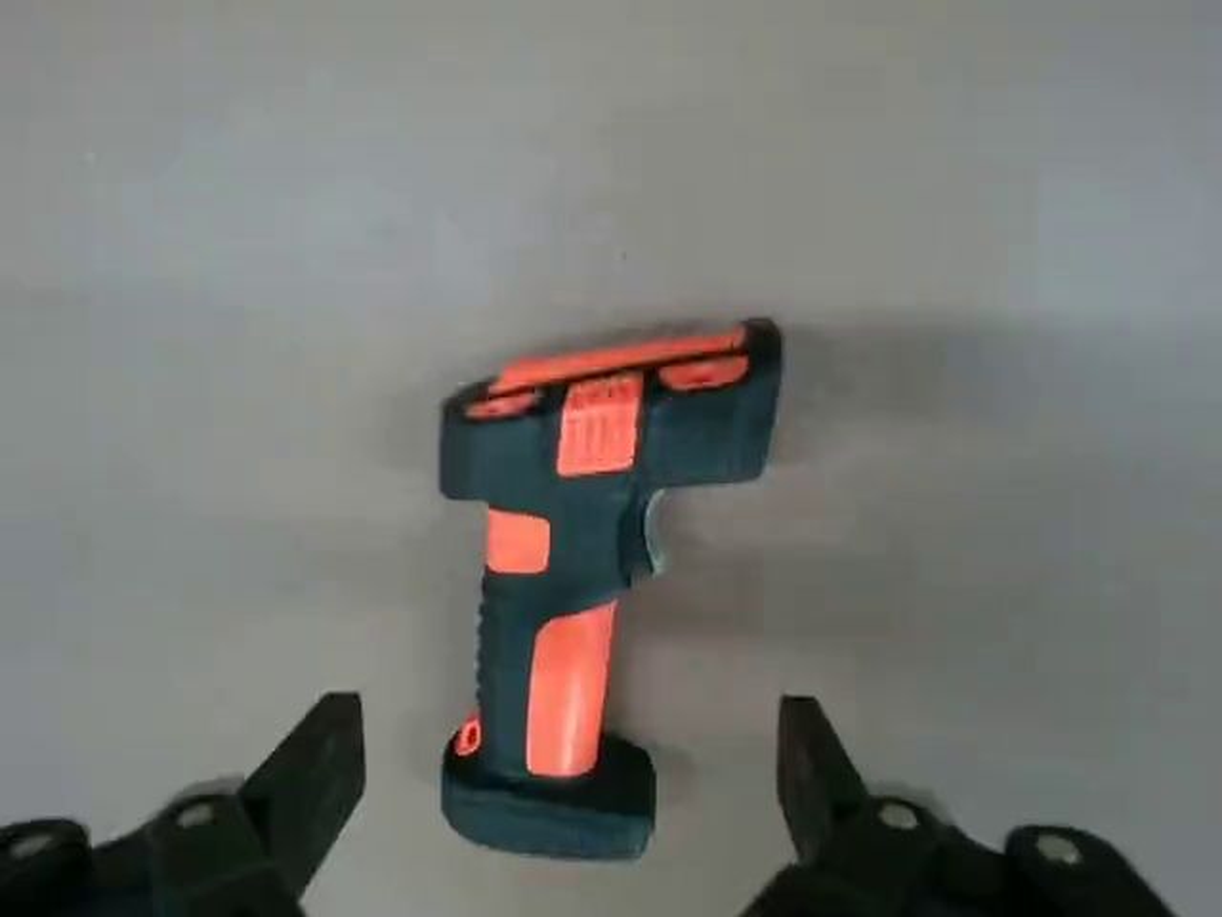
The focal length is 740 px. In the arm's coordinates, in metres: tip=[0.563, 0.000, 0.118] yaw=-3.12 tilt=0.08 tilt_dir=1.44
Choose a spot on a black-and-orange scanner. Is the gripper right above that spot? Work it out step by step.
Black-and-orange scanner: pixel (569, 440)
Where the gripper would land: (594, 585)
Error right in the picture ≈ -0.005 m
Error up in the picture ≈ 0.048 m
Picture right, in the arm's axes = (cos(yaw), sin(yaw)) = (cos(-3.12), sin(-3.12)) = (-1.000, -0.022)
Picture up, in the arm's axes = (-sin(yaw), cos(yaw)) = (0.022, -1.000)
Move = error right · picture right + error up · picture up = -0.005 · (-1.000, -0.022) + 0.048 · (0.022, -1.000) = (0.006, -0.048) m
Goal = tip + move = (0.563, 0.000) + (0.006, -0.048) = (0.569, -0.048) m
Length of the move = √(0.006² + (-0.048)²) = 0.048 m
Lined up (within 0.02 m)? 0.048 ≥ 0.02, so no
